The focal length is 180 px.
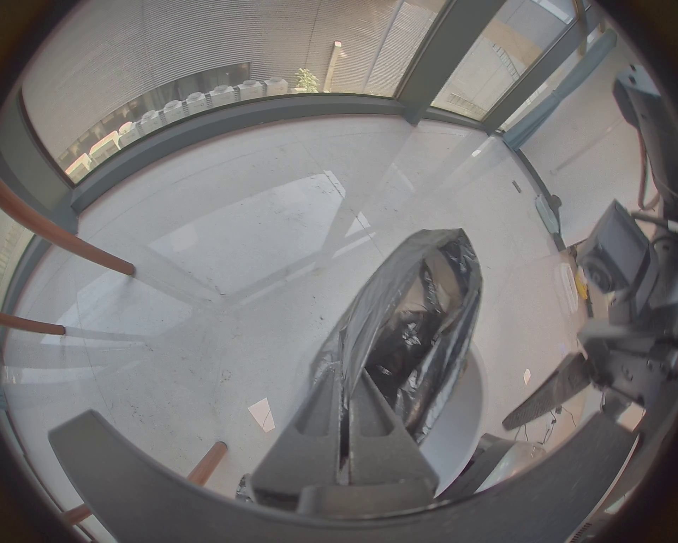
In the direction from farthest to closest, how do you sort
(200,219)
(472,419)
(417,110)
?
(417,110)
(200,219)
(472,419)

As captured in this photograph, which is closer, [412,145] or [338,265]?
[338,265]

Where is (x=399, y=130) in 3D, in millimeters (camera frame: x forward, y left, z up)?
(704, -281, 658)

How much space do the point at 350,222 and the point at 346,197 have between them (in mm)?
83

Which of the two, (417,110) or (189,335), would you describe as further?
(417,110)

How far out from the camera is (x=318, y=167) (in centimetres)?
49.4

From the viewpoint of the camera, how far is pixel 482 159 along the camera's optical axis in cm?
94.2

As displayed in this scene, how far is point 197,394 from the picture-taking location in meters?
0.261

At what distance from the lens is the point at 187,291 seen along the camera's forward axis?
31.1cm

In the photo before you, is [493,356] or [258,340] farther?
[493,356]

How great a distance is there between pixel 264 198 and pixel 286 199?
5.4 centimetres

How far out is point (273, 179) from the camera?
44.0 cm

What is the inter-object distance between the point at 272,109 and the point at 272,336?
0.690 meters

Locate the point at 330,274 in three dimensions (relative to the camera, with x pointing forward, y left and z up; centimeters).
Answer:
(40.8, 1.9, -0.5)

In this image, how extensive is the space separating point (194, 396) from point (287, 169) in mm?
587

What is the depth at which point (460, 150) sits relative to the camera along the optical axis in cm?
85.9

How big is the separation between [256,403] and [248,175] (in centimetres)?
53.7

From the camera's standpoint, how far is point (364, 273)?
1.417 ft

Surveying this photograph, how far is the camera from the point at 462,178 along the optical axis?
0.731 m

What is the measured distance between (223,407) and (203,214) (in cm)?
42.3

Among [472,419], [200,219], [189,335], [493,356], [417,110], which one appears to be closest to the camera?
[472,419]

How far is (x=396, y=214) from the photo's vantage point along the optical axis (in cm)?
51.8

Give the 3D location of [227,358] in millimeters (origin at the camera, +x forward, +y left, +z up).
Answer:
(301, 216, -169)
